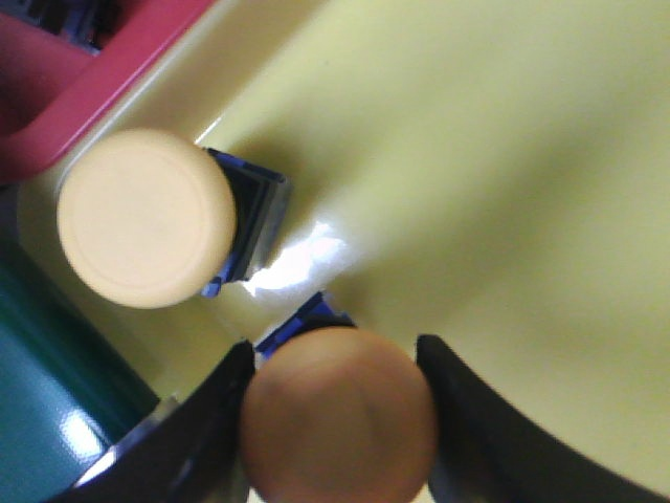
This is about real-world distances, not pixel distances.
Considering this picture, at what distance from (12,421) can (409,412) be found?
3.50 inches

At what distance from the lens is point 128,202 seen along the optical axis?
105 millimetres

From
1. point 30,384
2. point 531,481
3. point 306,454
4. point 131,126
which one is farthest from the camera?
point 131,126

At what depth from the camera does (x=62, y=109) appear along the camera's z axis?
15.3 centimetres

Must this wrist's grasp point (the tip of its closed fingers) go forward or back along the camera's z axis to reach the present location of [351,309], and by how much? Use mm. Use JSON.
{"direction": "forward", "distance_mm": 58}

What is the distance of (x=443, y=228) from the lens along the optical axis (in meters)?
0.174

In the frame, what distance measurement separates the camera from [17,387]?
4.50 inches

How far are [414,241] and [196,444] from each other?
4.46 inches

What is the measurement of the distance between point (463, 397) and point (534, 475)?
22 millimetres

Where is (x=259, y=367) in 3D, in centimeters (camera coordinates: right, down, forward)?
(-1.6, 2.5, 10.2)

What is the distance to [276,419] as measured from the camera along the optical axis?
0.089 metres

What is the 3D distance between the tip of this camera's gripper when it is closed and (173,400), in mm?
55

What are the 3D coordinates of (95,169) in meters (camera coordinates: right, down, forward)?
(-0.050, -0.015, 0.105)

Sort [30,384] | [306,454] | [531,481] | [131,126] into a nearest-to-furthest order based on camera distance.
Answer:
1. [531,481]
2. [306,454]
3. [30,384]
4. [131,126]

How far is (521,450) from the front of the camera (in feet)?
0.233

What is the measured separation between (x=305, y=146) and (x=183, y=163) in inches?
3.01

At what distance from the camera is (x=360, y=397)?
0.091 m

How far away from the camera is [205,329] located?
6.73 inches

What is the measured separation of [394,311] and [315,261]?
3.2 cm

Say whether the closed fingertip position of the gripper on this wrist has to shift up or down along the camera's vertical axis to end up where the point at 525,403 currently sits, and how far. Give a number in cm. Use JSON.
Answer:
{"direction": "down", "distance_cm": 2.2}

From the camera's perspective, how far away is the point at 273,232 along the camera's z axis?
171 millimetres

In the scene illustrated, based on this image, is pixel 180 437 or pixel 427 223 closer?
pixel 180 437

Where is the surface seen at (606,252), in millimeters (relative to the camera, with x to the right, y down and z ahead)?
(88, 4, 171)

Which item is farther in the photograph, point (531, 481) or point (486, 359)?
point (486, 359)

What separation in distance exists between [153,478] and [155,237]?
51mm

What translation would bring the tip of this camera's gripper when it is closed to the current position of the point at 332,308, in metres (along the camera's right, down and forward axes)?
(-0.002, -0.015, 0.012)

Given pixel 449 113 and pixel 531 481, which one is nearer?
pixel 531 481
